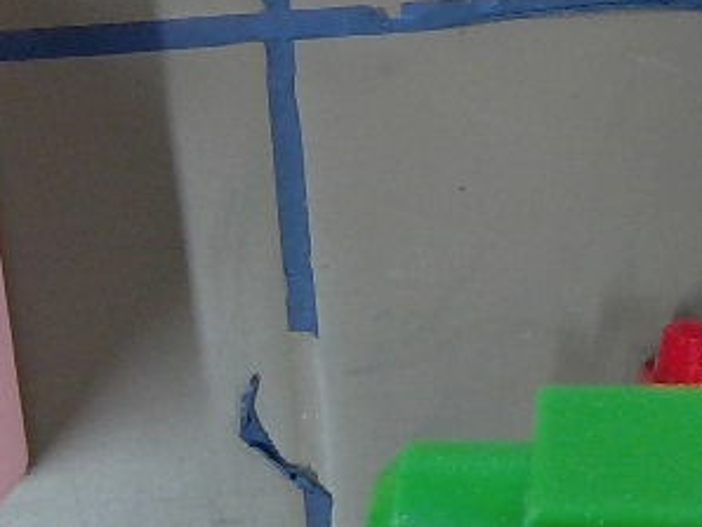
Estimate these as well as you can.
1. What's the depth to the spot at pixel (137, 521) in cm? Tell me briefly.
40.0cm or so.
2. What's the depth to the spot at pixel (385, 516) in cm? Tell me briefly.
13.8cm or so.
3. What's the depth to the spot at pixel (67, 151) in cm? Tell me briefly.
38.4cm or so.
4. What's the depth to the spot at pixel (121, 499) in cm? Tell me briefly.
39.9cm or so.
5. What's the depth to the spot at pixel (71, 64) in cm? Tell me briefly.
38.0cm or so.
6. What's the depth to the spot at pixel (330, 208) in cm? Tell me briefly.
37.7cm or so.
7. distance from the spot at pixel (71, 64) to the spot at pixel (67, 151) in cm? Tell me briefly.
About 2.9cm.
